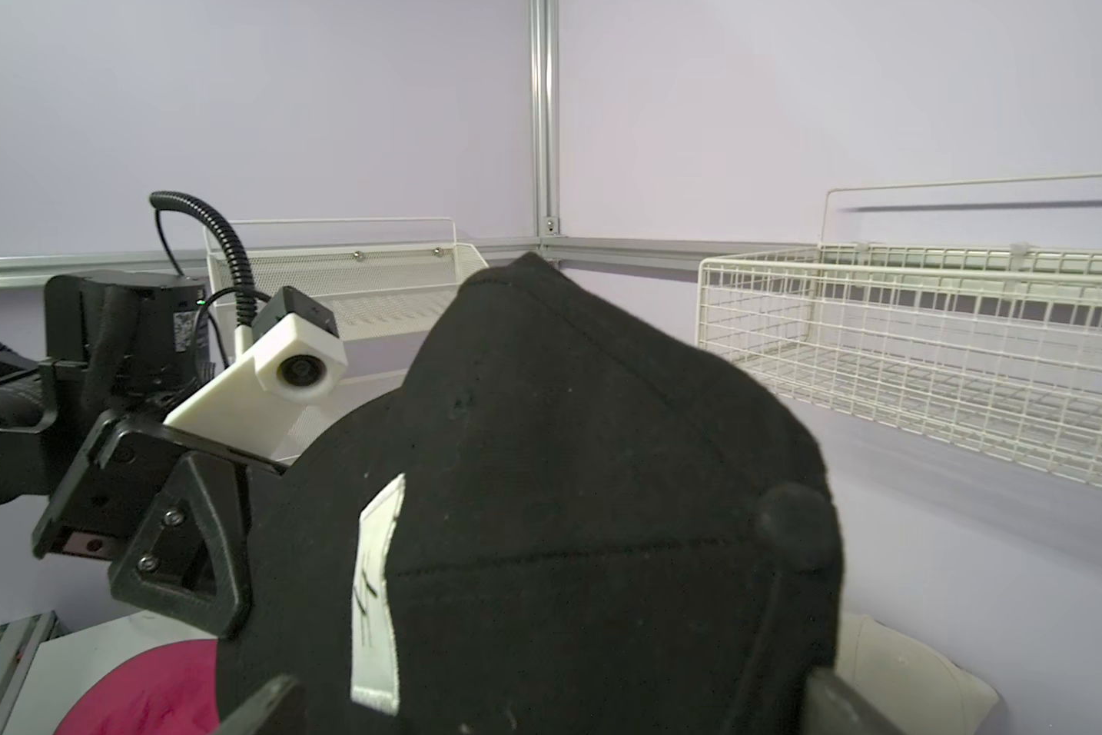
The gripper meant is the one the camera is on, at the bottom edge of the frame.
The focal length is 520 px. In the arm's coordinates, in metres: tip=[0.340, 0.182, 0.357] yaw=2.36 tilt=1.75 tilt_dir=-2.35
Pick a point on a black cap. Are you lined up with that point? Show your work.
Black cap: pixel (612, 559)
Spot straight below the gripper: (548, 701)
Error right in the picture ≈ 0.011 m
Error up in the picture ≈ 0.006 m
Picture right, in the arm's axes = (cos(yaw), sin(yaw)) = (cos(2.36), sin(2.36)) = (-0.710, 0.704)
Picture up, in the arm's axes = (-sin(yaw), cos(yaw)) = (-0.704, -0.710)
Move = error right · picture right + error up · picture up = 0.011 · (-0.710, 0.704) + 0.006 · (-0.704, -0.710) = (-0.012, 0.003) m
Target = tip + move = (0.340, 0.182) + (-0.012, 0.003) = (0.328, 0.185) m
Length of the move = √((-0.012)² + 0.003²) = 0.012 m
Lined up (within 0.02 m)? 0.012 < 0.02, so yes
